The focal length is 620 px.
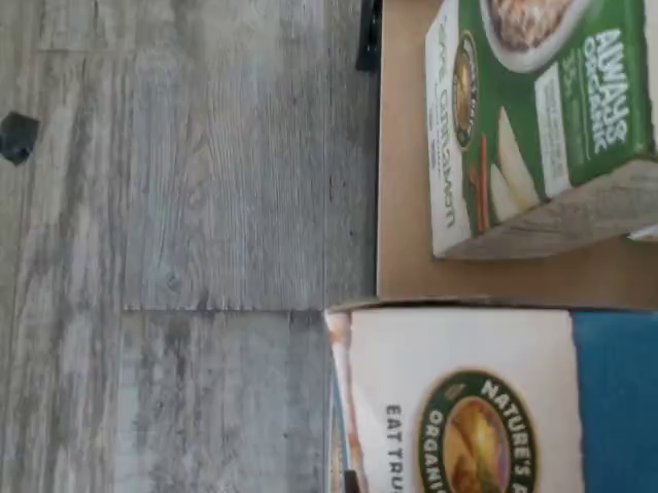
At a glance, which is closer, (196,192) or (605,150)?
(605,150)

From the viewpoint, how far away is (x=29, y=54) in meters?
0.436

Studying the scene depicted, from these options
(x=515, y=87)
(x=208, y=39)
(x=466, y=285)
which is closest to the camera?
(x=515, y=87)

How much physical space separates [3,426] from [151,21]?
0.943ft

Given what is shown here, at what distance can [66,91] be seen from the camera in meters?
0.433

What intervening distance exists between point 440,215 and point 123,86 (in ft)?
0.819

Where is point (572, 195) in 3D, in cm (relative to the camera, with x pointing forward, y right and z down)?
(18.1, 7.1, -1.5)

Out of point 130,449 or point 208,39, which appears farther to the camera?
point 208,39

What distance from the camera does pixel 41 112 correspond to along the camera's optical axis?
0.430 meters

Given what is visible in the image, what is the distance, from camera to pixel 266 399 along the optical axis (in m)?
0.405

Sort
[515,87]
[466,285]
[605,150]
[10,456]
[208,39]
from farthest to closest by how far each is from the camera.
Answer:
1. [208,39]
2. [10,456]
3. [466,285]
4. [515,87]
5. [605,150]

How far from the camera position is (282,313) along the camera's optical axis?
41.4cm

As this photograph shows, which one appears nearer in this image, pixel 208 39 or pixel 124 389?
pixel 124 389

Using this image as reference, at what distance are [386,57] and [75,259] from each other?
239 millimetres

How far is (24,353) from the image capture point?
0.405m

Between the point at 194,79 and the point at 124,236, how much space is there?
118mm

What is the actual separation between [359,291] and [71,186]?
8.10 inches

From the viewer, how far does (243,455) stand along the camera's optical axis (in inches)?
15.70

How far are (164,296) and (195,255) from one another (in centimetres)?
3.4

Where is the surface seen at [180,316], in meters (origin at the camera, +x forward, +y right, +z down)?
(0.410, -0.098, 0.046)

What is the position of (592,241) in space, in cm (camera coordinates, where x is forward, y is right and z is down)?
(26.7, 11.4, -0.2)

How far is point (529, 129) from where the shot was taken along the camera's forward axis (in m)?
0.200

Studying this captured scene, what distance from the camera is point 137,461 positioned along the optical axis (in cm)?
39.6
